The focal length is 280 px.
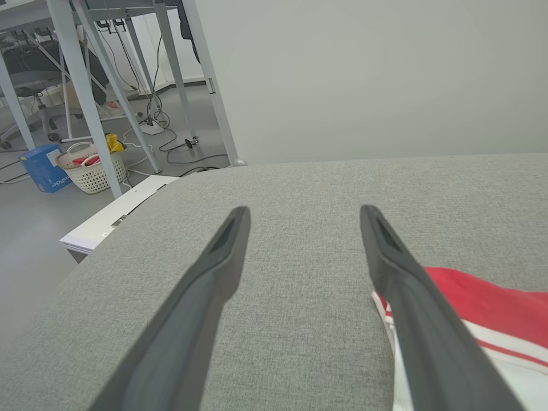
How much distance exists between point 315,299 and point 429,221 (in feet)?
0.464

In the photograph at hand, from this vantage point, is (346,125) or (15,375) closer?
(15,375)

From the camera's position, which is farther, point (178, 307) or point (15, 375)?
point (15, 375)

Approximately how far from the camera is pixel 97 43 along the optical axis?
112.5 centimetres

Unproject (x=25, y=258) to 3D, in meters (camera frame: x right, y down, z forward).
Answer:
(-0.950, 0.205, 1.100)

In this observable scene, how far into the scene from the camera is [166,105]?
99.93 inches

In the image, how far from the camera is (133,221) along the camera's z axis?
0.412 metres

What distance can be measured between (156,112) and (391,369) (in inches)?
97.06

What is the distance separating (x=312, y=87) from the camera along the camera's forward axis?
0.587 meters

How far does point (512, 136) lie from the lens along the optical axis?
1.728 feet

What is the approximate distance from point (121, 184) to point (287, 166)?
1182 mm

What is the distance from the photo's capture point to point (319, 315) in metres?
0.216

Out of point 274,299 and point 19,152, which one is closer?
point 274,299

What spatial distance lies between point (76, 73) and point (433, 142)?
3.459 feet

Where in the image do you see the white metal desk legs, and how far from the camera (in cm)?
(83, 85), 90.7 cm

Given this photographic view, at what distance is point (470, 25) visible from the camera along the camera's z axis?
0.441 m

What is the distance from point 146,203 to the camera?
461 millimetres

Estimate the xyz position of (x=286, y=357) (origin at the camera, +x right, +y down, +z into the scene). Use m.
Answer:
(0.009, 0.107, 0.198)
